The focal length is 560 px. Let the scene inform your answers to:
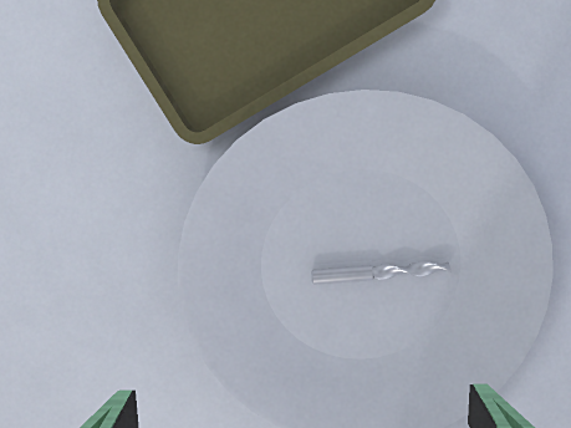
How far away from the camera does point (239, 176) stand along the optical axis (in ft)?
0.941

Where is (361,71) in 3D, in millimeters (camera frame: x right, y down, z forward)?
(39, -74, 290)

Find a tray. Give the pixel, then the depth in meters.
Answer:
[261,6], 0.281 meters

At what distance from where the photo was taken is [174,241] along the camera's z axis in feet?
1.036

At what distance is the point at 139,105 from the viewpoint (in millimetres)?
299

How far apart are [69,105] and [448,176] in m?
0.203

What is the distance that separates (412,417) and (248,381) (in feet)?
0.308

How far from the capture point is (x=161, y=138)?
303mm

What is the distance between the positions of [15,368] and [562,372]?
32.2 centimetres

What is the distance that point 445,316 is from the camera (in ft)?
1.031

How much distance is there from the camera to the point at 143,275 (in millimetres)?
321

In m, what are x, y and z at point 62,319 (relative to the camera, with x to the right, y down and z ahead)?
(-0.129, 0.061, 0.330)

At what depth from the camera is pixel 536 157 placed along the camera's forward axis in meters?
0.296

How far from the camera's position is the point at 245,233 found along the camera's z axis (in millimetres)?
304

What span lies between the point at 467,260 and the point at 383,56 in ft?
0.389

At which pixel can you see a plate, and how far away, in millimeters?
[363,213], 303 millimeters
